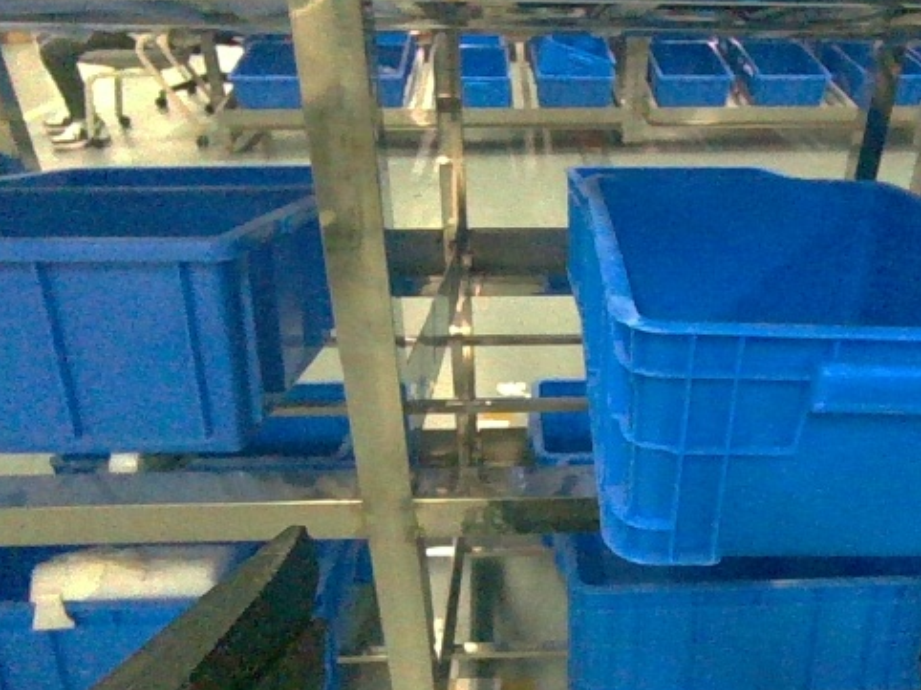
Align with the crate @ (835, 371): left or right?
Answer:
Right
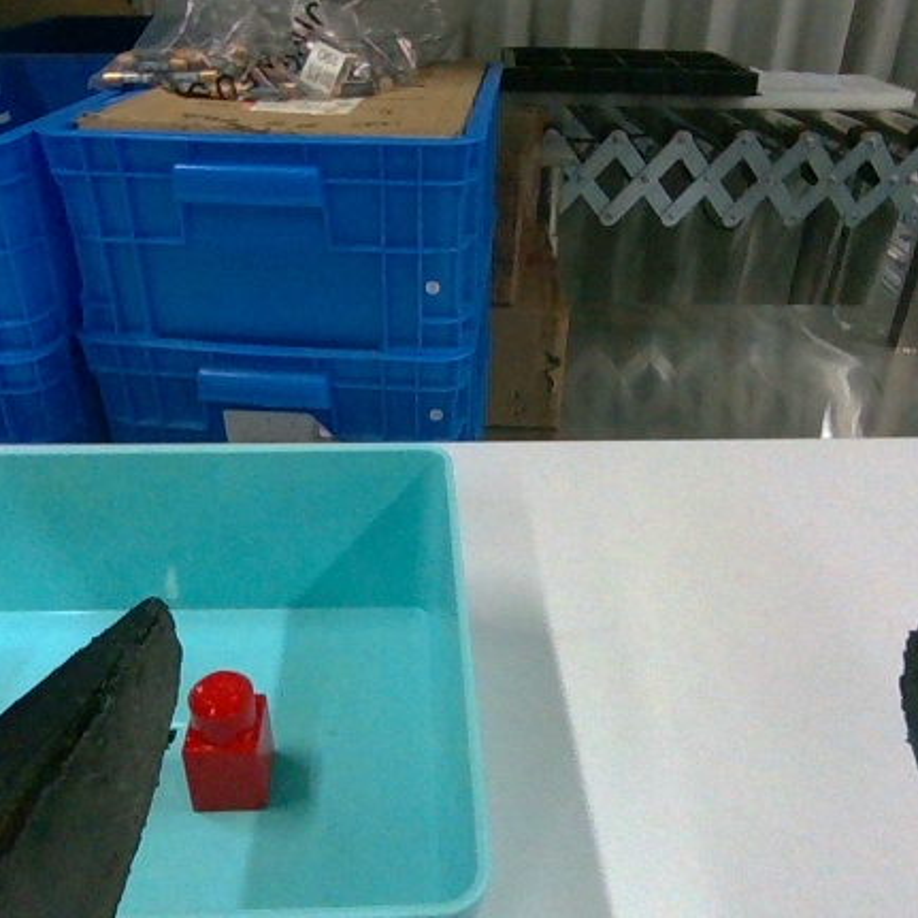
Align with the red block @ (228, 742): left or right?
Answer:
Left
